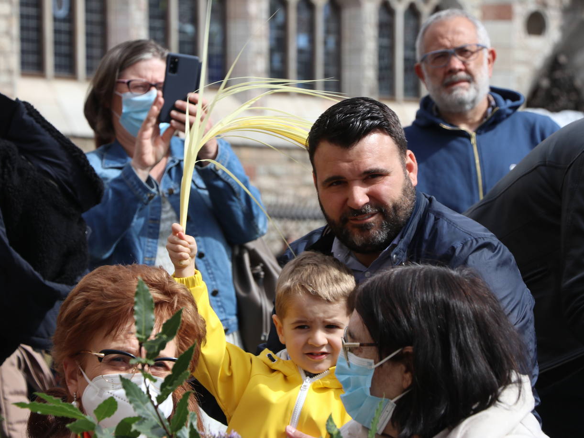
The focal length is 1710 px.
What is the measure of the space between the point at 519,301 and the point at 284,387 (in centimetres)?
97

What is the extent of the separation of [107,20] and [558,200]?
64.5 feet

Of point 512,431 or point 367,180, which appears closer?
point 512,431

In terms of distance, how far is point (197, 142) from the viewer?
579cm

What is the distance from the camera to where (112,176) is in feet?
25.5

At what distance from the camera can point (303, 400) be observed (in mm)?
5531

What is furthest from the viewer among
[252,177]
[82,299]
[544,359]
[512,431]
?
[252,177]

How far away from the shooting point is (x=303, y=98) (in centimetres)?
2724

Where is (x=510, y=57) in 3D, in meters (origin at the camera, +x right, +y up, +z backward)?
(3.64, 2.69, -28.47)

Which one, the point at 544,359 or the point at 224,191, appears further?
the point at 224,191

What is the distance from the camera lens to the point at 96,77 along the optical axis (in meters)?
8.15

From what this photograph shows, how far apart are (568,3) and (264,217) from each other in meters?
22.4

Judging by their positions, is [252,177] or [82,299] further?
[252,177]

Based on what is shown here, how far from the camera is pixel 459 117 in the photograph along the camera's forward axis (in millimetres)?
9066

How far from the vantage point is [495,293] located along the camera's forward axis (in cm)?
492

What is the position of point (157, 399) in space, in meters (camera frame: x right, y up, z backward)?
(-0.25, -0.33, -3.13)

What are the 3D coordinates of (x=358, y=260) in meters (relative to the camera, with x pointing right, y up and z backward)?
(0.23, -0.14, -5.91)

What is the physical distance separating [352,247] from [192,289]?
550 millimetres

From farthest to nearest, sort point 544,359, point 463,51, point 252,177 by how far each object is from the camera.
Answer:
point 252,177, point 463,51, point 544,359

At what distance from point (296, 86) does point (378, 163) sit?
22.5m

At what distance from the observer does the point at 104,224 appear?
7.36 m

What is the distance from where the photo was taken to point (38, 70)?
2481cm

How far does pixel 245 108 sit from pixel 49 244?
913 millimetres
